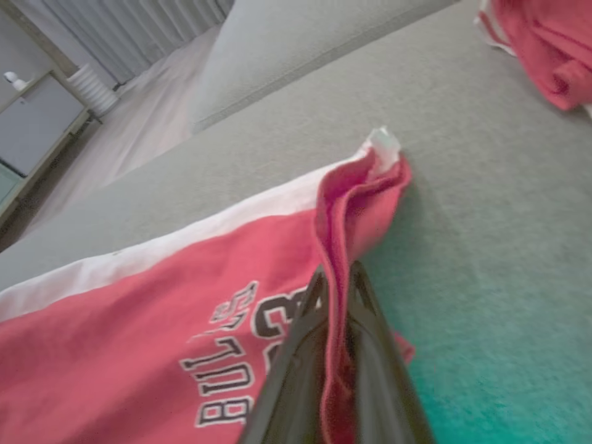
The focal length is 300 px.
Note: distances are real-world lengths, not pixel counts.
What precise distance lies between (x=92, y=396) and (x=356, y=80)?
0.848 ft

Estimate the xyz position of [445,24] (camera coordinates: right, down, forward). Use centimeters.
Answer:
(12.4, -16.4, 24.7)

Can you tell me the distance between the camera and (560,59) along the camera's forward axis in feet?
0.43

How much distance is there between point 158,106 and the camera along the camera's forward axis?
226.8 cm

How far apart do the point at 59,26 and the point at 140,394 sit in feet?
13.58

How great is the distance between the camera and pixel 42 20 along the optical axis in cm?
290.0

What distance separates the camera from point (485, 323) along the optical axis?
0.317 ft

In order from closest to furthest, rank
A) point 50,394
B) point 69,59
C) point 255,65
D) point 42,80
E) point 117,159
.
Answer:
point 50,394, point 255,65, point 117,159, point 42,80, point 69,59

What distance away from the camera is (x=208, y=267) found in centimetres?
14.9

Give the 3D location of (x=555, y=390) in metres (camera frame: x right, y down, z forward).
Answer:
(0.078, 0.051, 0.077)

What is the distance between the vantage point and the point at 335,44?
453 mm

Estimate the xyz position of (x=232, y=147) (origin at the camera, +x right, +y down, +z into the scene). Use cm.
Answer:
(-5.3, -6.3, 27.4)

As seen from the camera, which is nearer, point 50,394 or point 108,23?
point 50,394

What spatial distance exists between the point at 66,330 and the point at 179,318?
6.8 cm

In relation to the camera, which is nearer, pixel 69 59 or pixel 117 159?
pixel 117 159

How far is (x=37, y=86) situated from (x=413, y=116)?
3065 millimetres

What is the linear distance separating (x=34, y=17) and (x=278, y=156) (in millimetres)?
3768

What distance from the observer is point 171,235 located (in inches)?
7.44

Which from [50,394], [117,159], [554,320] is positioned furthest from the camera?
[117,159]

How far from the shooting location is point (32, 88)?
236.4 centimetres

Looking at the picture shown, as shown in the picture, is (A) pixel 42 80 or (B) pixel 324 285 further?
(A) pixel 42 80

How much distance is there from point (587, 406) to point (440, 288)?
5.6 cm

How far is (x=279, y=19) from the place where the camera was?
561 mm
